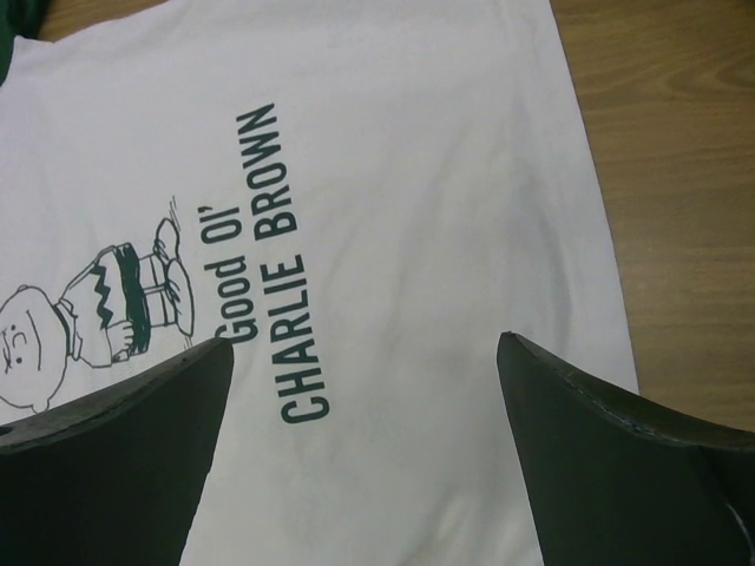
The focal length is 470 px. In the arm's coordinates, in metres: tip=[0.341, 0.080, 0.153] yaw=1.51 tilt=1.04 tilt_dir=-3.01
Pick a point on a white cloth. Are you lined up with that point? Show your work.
White cloth: pixel (389, 177)
Going straight down, the gripper lands at: (441, 347)
Gap right in the picture ≈ -0.027 m
Gap up in the picture ≈ 0.103 m
Picture right, in the arm's axes = (cos(yaw), sin(yaw)) = (cos(1.51), sin(1.51)) = (0.061, 0.998)
Picture up, in the arm's axes = (-sin(yaw), cos(yaw)) = (-0.998, 0.061)
Move = gap right · picture right + gap up · picture up = -0.027 · (0.061, 0.998) + 0.103 · (-0.998, 0.061) = (-0.104, -0.021) m
Goal = tip + move = (0.341, 0.080) + (-0.104, -0.021) = (0.237, 0.059) m
Distance to move = √((-0.104)² + (-0.021)²) = 0.106 m
Lined up (within 0.02 m)? 0.106 ≥ 0.02, so no
